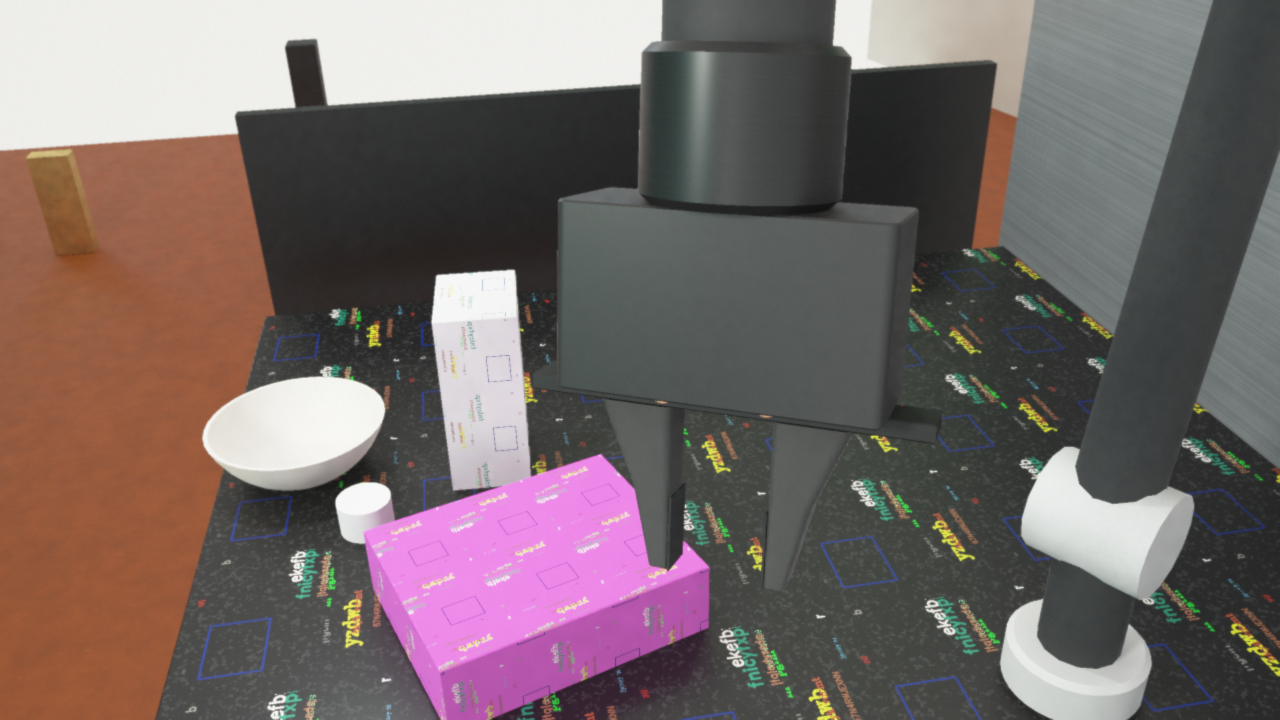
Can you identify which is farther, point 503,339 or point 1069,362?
point 1069,362

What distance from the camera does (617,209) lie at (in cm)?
32.9

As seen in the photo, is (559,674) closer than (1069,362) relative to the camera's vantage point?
Yes

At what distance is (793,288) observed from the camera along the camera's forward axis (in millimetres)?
315

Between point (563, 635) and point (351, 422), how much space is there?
1.232ft

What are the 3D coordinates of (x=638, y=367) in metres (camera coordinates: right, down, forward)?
(0.000, 0.002, 0.338)

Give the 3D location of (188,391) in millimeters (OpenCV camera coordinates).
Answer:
(-1240, 87, 2970)

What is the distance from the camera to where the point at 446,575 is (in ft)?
2.400

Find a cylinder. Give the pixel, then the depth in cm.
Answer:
[363, 510], 84.3 cm

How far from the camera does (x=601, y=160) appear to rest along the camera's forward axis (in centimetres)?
131.7

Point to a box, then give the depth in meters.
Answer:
[530, 589], 0.717 meters

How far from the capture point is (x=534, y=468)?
0.939 metres

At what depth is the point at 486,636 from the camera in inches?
26.75

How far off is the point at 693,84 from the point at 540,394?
76.4 cm

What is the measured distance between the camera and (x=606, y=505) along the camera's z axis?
797mm

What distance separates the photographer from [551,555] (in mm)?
748

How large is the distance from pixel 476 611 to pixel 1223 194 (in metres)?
0.496

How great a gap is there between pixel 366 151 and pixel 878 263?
1054 mm

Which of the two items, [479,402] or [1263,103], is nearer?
[1263,103]
